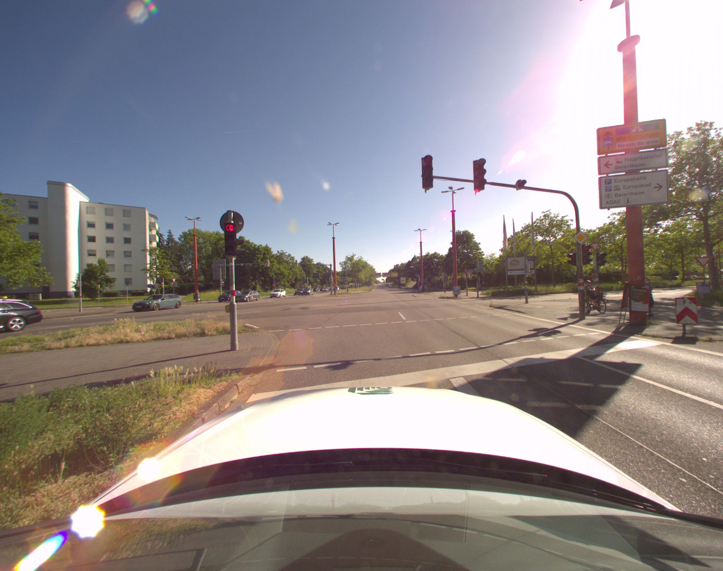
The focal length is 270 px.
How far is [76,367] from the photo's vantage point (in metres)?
5.75

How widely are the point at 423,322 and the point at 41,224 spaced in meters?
73.6

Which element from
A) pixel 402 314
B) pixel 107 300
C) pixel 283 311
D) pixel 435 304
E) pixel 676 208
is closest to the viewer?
pixel 402 314

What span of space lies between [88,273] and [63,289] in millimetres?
10343

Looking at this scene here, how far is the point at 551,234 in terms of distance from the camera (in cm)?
3652

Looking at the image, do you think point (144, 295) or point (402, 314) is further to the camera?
point (144, 295)

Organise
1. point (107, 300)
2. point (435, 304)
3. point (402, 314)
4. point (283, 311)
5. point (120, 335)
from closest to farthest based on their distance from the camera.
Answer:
point (120, 335)
point (402, 314)
point (283, 311)
point (435, 304)
point (107, 300)

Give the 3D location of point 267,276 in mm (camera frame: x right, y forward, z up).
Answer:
(-26873, 73550, 2048)

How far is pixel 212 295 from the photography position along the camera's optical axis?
5211 centimetres

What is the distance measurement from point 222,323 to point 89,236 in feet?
215

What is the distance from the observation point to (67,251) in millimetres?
48179

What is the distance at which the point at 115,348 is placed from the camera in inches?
296

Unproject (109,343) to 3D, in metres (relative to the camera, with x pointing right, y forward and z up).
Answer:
(-7.91, 8.33, -1.81)

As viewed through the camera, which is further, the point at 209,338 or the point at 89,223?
the point at 89,223

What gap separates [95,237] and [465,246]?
77.1 m

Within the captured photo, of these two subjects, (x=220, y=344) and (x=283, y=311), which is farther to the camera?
(x=283, y=311)

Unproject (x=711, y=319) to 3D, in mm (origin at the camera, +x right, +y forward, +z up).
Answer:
(13145, 10312, -1359)

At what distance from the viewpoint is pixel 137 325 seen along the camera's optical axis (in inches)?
409

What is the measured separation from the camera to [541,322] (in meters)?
10.6

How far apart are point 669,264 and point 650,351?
98.8 meters

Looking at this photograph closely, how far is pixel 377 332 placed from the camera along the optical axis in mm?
8996

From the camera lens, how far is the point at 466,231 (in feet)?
219

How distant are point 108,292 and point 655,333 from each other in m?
70.3
